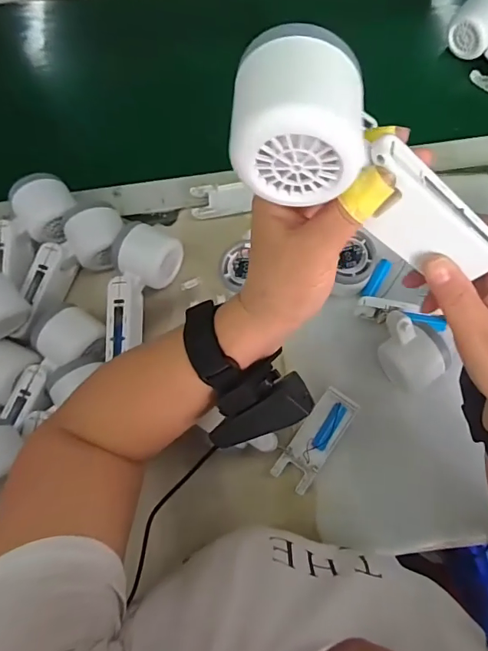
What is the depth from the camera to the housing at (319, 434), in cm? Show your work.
Opposite edges: (354, 402), (295, 490)
Physical size across the line of sight ≈ 10.9 cm
Size in pixels = √((354 − 295)² + (490 − 402)²) = 106 px
Focal length ≈ 450 px
Distance from the camera = focal length × physical size / size in pixels = 450 × 10.9 / 106 = 46.3 cm
